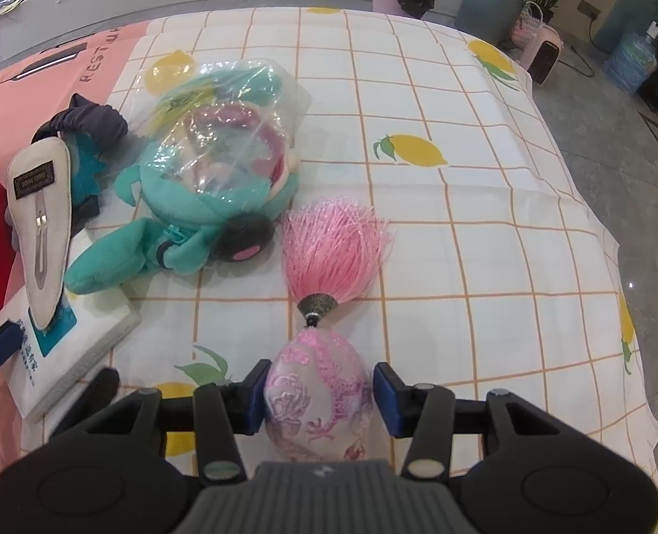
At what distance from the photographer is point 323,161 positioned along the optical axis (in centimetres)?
21.5

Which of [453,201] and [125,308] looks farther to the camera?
[453,201]

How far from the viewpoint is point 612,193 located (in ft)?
2.775

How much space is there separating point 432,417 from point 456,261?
0.435 feet

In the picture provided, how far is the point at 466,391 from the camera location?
16.3 centimetres

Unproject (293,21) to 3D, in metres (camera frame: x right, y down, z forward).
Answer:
(-0.035, -0.248, 0.283)

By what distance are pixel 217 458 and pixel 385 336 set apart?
124 mm

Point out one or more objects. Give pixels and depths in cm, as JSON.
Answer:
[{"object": "pink tassel", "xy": [335, 249], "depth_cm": 17.3}, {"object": "pink embroidered sachet", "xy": [317, 392], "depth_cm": 10.1}, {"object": "cloth", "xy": [470, 207], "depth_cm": 20.6}]

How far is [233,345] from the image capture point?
0.163 m

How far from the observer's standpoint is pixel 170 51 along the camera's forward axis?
255mm

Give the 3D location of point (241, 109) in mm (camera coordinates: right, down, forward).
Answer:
(-49, -89, 177)

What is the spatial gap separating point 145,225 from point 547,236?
0.245 m

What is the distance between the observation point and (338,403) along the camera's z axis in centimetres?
10.1

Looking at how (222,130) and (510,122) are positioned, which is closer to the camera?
(222,130)

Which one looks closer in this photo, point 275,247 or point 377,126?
point 275,247

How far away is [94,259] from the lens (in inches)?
5.45

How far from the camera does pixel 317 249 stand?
172 millimetres

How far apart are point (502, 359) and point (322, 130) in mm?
184
